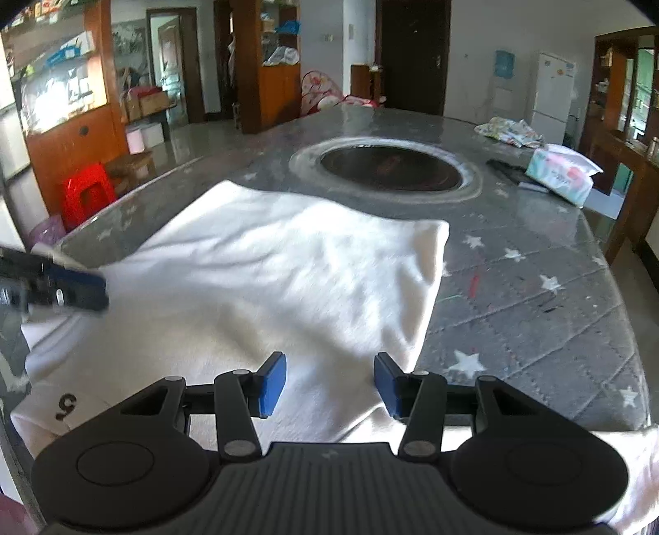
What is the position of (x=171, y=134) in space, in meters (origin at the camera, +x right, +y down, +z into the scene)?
(-2.269, -2.161, 3.593)

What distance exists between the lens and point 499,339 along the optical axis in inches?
7.75

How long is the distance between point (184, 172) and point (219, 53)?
14.519 feet

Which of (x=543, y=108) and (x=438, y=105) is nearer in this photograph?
(x=543, y=108)

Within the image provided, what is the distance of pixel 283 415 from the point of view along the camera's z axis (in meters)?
0.154

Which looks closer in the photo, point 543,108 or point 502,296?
point 502,296

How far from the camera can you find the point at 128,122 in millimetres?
2807

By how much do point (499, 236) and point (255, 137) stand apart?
1.775 feet

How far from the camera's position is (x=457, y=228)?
311 millimetres

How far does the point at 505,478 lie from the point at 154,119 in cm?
437.1

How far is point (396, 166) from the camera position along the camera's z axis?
18.12 inches

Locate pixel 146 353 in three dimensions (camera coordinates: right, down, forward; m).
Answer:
(-0.126, 0.048, 0.181)

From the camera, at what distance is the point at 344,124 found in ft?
2.274

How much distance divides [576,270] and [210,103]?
503.5cm

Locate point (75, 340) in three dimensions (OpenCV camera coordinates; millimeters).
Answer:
(-206, 45, 183)

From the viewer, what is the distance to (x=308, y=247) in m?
0.270

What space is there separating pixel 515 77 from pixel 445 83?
102.3 centimetres

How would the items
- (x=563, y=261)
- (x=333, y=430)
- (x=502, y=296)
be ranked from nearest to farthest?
1. (x=333, y=430)
2. (x=502, y=296)
3. (x=563, y=261)

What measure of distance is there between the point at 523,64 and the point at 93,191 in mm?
4639

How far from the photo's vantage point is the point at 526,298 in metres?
0.228

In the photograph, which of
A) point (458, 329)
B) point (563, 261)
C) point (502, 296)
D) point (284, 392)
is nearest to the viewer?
point (284, 392)

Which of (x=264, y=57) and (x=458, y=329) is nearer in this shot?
(x=458, y=329)

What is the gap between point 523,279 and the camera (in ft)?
0.811
